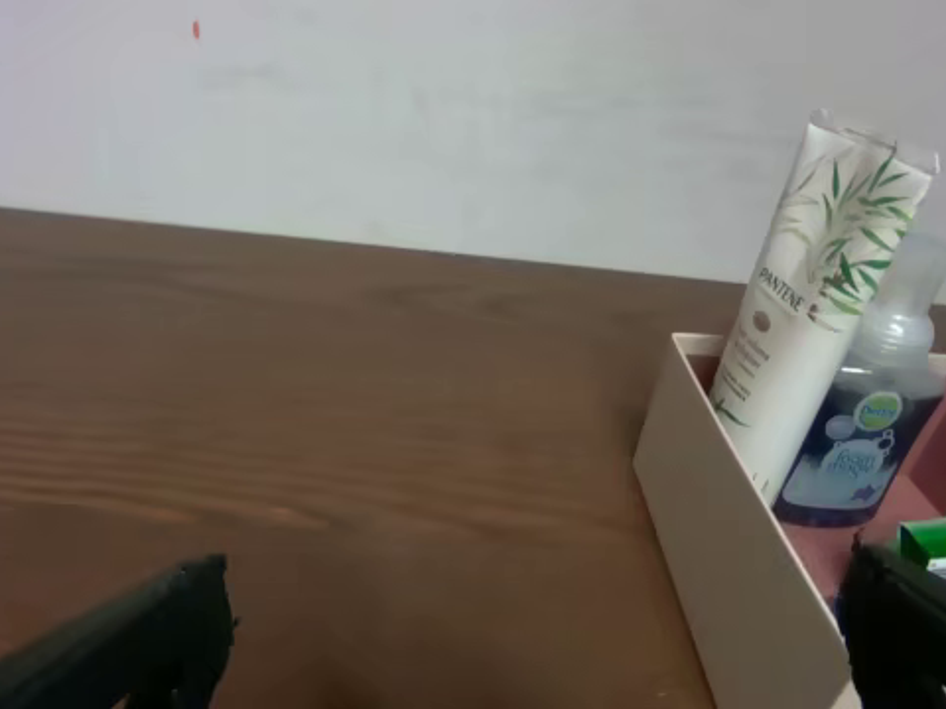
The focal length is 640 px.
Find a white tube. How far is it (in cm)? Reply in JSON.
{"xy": [858, 186], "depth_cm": 24.6}
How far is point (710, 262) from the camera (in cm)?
63.9
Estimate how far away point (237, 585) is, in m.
0.28
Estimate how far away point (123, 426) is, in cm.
35.0
